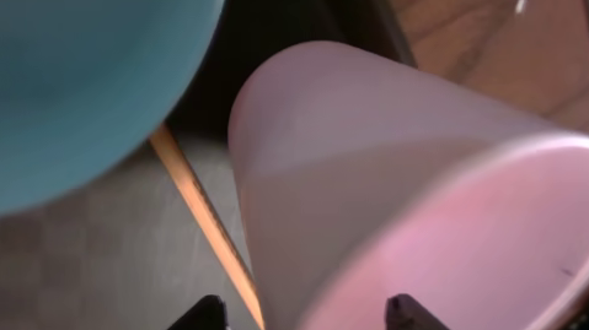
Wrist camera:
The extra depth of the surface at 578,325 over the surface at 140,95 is 0.153 metres.
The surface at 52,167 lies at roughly 0.082 metres from the camera.
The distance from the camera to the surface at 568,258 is 0.085 metres.
